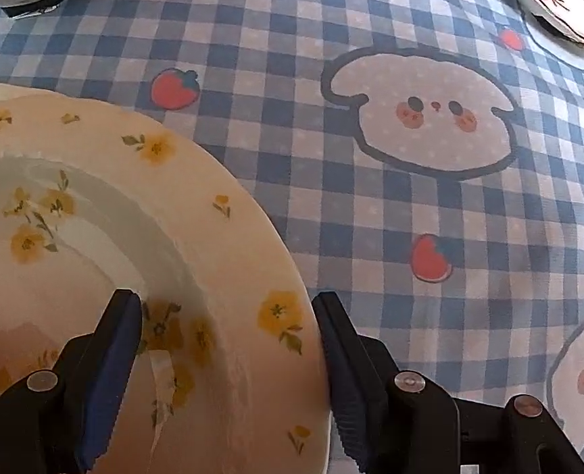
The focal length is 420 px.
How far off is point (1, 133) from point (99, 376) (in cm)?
9.4

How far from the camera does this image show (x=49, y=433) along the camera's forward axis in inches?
2.37

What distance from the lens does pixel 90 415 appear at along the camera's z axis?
6.7 centimetres

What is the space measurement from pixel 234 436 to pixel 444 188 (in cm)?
15.3

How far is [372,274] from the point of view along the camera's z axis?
0.177 m

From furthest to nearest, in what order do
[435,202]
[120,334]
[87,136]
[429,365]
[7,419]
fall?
[435,202], [429,365], [87,136], [120,334], [7,419]

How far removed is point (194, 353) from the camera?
10.8 centimetres

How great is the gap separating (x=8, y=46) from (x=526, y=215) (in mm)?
298

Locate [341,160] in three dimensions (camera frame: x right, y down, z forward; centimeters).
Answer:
(2.3, -3.5, 18.8)

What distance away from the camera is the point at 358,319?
171 mm

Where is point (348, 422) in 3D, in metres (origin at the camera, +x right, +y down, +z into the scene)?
(0.014, 0.041, 0.086)

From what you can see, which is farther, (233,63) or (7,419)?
(233,63)

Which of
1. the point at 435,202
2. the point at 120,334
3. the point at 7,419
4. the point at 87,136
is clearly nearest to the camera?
the point at 7,419

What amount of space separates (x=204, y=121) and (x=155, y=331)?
0.335 feet

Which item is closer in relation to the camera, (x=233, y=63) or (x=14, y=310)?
(x=14, y=310)

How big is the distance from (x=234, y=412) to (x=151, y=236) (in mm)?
53

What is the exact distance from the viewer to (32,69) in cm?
16.8

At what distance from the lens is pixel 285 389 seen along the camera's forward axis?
98mm

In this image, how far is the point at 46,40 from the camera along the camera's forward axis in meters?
0.174

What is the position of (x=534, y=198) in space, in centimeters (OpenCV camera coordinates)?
(13.9, -1.8, 20.7)

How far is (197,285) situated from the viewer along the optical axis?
0.346 ft

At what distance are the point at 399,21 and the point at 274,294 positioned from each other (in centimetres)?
19.7

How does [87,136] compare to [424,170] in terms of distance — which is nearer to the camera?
[87,136]
